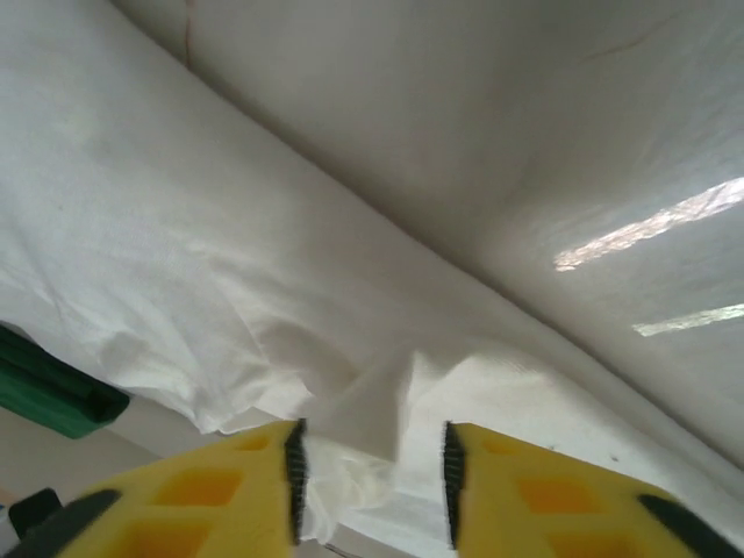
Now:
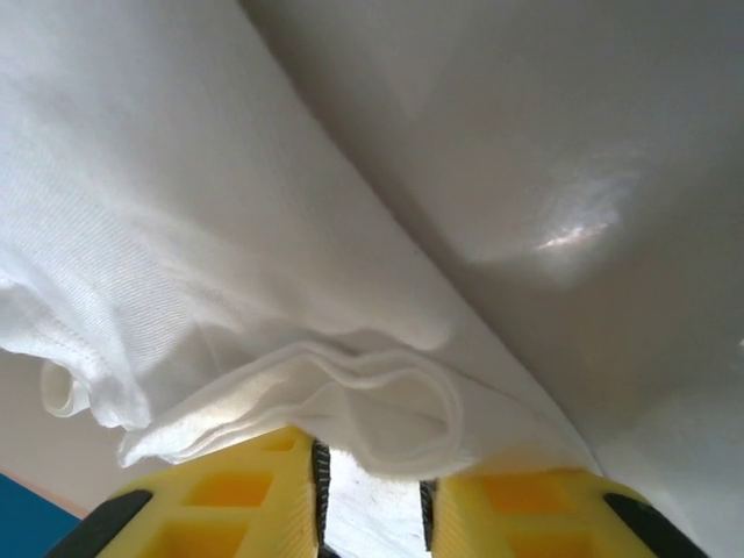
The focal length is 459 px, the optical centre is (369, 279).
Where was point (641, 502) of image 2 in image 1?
on the gripper
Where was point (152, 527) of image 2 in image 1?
on the gripper
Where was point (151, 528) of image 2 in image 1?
on the gripper
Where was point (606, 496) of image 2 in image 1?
on the gripper
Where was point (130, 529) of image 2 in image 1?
on the gripper
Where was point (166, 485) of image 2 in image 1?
on the gripper
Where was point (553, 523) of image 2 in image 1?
on the gripper
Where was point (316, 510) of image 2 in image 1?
on the gripper
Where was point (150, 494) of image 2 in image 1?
on the gripper
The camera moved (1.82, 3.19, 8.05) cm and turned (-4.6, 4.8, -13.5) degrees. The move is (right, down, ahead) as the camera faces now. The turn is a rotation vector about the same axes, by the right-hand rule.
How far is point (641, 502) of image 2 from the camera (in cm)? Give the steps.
Match in image 1: it moves with the camera, so can't triangulate
Depth by eye: about 6.0 cm
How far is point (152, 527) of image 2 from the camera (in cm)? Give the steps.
Match in image 1: it moves with the camera, so can't triangulate
Depth by eye: about 5.5 cm
